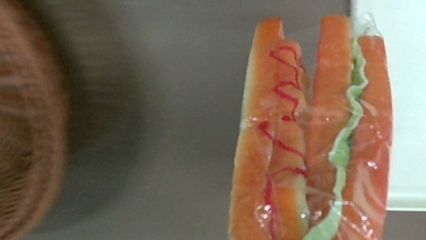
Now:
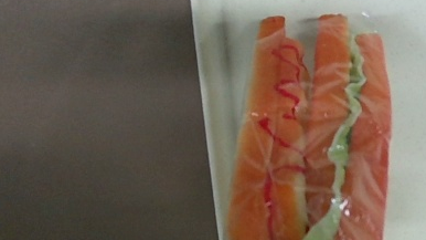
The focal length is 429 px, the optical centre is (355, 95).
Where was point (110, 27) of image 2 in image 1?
out of view
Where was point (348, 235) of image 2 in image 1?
moved
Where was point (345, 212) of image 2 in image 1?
moved
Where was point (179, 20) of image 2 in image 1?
out of view
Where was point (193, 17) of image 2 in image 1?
out of view
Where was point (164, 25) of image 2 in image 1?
out of view
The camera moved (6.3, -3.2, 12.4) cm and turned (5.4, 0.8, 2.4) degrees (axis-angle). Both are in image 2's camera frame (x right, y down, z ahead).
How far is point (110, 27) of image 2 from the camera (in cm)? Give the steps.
Same point in image 1: out of view, so can't triangulate
Depth ≈ 20.2 cm
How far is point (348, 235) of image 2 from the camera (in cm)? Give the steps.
Same point in image 1: it moved, so can't triangulate
Depth ≈ 10.6 cm
